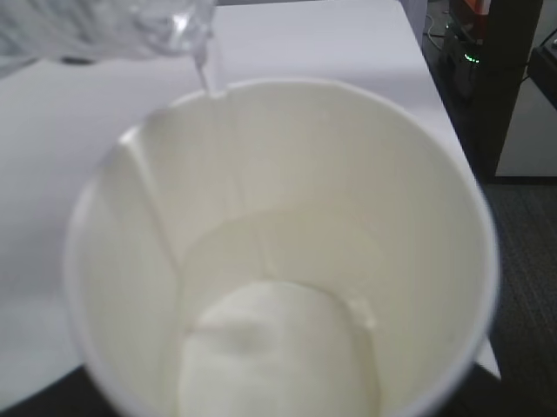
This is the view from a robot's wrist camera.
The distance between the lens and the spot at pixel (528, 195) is 50 in.
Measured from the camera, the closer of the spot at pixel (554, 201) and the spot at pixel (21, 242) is the spot at pixel (21, 242).
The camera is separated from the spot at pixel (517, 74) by 47 in.
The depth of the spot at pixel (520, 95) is 46 in.
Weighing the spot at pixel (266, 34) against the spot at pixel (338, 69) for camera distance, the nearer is the spot at pixel (338, 69).
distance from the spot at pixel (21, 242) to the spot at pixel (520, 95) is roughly 49 in
